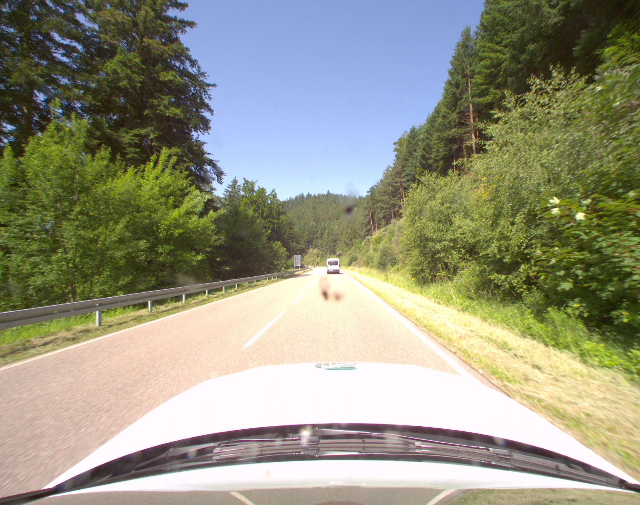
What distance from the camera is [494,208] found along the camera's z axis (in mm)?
7889

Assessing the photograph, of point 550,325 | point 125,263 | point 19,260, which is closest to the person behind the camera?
point 550,325

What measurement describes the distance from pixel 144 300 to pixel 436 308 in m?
9.41

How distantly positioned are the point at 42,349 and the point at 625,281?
10239mm

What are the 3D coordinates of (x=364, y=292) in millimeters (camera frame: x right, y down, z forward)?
(2383, 2114, 13866)

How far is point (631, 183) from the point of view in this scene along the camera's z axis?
468 centimetres

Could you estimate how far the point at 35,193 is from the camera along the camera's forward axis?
31.0 ft

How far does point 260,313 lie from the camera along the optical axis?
8491 mm

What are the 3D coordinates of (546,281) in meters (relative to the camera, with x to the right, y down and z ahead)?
(4.68, 0.60, 5.21)

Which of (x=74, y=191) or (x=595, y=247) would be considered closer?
(x=595, y=247)

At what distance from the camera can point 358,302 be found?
1040cm

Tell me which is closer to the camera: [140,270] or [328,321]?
[328,321]

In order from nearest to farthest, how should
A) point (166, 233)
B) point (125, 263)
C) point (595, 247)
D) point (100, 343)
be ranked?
point (595, 247), point (100, 343), point (125, 263), point (166, 233)

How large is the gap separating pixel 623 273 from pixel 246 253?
27.0 m

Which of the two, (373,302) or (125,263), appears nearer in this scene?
(373,302)

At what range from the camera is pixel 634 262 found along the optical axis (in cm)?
408

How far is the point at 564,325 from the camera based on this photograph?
180 inches

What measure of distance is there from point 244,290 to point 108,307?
970 cm

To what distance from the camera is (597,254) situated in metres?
4.61

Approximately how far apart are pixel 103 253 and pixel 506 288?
624 inches

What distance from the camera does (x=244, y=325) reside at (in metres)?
6.83

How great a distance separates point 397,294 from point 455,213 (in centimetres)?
561

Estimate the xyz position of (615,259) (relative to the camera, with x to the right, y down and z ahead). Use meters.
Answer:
(4.63, 0.11, 3.92)
